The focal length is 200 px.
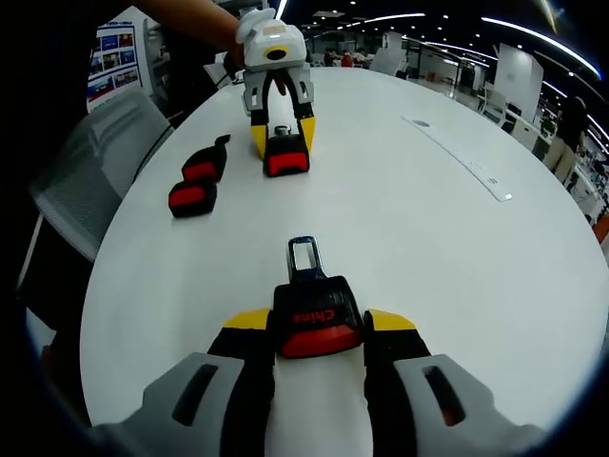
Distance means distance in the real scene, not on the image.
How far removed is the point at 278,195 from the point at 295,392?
18.4cm

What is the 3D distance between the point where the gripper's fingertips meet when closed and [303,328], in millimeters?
33

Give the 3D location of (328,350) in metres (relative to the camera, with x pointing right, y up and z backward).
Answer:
(0.009, -0.068, -0.092)

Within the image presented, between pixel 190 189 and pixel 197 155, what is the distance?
8.4 cm

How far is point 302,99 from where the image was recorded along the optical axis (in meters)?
0.233

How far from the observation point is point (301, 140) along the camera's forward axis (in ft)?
0.791

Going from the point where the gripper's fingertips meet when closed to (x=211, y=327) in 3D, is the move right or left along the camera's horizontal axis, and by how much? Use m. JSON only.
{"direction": "left", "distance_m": 0.077}

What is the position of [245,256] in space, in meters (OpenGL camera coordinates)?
(-0.056, -0.027, -0.163)

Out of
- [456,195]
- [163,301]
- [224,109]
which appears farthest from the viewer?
[224,109]

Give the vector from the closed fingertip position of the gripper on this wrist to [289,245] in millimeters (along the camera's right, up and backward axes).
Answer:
(-21, 45, -37)

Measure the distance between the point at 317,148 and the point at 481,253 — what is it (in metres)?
0.259

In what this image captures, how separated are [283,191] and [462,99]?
5.799 m

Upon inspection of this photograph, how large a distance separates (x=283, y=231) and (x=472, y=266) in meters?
0.186

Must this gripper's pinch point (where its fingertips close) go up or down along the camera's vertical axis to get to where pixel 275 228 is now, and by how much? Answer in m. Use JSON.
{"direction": "up", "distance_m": 0.057}

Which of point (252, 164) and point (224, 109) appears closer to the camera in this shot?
point (252, 164)

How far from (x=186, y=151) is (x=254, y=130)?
0.186 m

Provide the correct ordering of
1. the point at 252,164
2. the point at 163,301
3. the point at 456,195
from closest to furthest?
the point at 163,301 < the point at 456,195 < the point at 252,164

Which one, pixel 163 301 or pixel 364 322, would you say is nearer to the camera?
pixel 364 322

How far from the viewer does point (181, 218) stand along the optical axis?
197 millimetres

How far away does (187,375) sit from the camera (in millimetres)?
45

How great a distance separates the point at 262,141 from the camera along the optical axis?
0.804ft

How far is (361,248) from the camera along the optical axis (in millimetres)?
166

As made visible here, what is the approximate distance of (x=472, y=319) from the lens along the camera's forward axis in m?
0.112

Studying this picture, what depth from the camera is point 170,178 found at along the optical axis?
259 mm

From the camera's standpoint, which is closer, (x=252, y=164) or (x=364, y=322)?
(x=364, y=322)

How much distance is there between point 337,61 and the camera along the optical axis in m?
3.907

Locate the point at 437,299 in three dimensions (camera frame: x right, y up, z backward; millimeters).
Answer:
(100, -60, -129)
